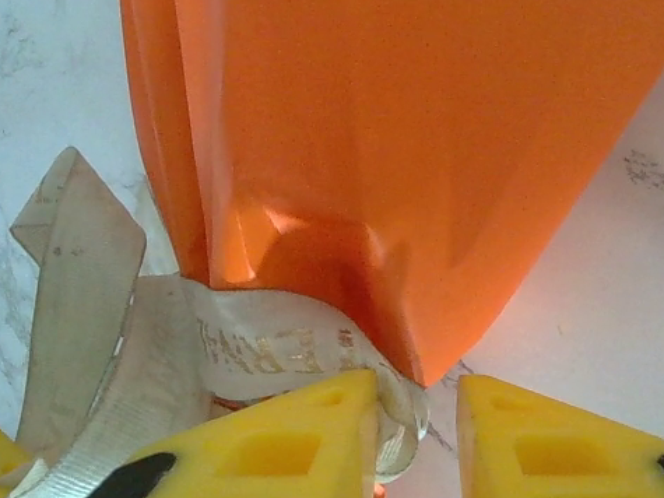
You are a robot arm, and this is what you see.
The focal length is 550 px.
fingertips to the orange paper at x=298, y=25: 0.065 m.
